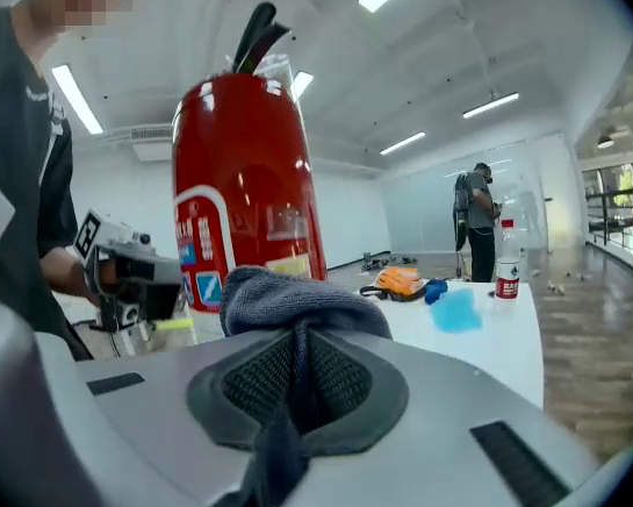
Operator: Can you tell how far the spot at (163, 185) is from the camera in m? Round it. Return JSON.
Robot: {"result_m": 2.5}
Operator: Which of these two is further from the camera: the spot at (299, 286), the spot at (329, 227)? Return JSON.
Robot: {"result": "spot at (329, 227)"}
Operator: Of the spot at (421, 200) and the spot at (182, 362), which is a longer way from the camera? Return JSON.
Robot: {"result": "spot at (421, 200)"}
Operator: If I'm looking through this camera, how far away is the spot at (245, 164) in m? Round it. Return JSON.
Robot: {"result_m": 0.1}
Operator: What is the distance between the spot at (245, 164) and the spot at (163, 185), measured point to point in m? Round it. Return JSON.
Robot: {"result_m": 3.9}
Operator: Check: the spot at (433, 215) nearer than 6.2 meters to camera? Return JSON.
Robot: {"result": true}
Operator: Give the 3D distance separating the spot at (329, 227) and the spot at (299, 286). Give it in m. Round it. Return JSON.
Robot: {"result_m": 4.4}
